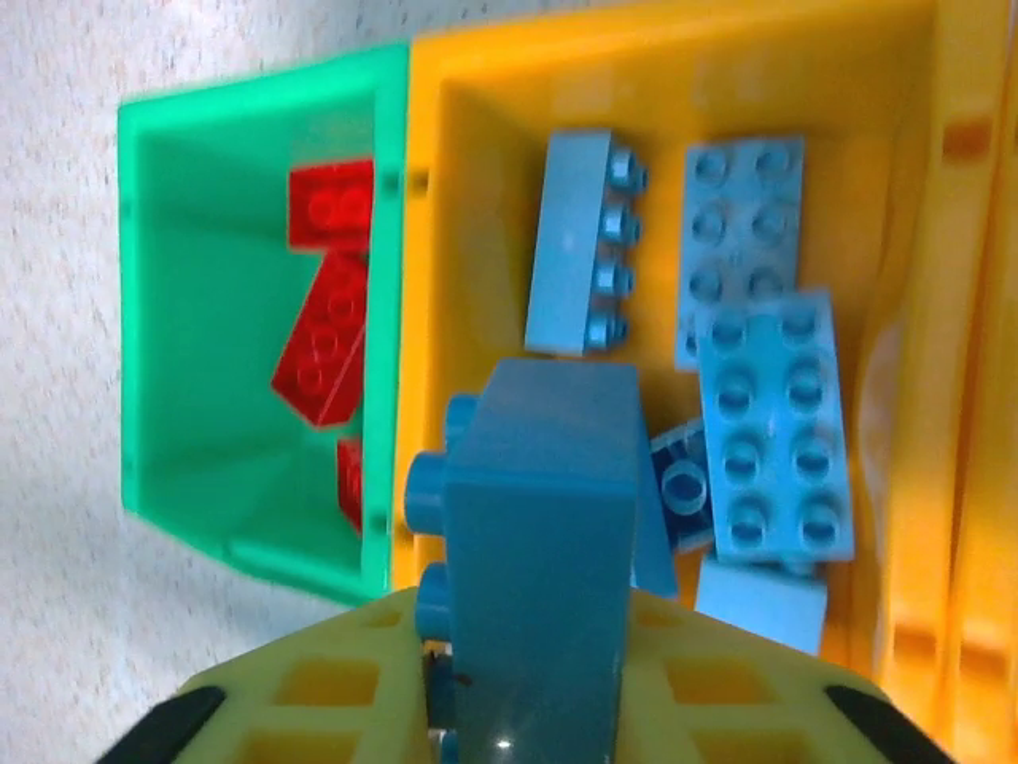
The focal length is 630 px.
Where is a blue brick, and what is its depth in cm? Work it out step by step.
Position in the image: (743, 183)
Endpoints: (682, 249), (798, 256)
Size in the image = √((798 - 682)² + (256 - 249)²) = 116 px
Physical size ≈ 3.1 cm
Distance = focal length × physical size / size in the image = 630 × 3.1 / 116 = 16.8 cm
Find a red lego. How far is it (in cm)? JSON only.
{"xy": [320, 373], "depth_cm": 24.6}
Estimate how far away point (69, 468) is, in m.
0.379
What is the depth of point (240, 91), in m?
0.181
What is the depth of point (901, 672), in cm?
11.2
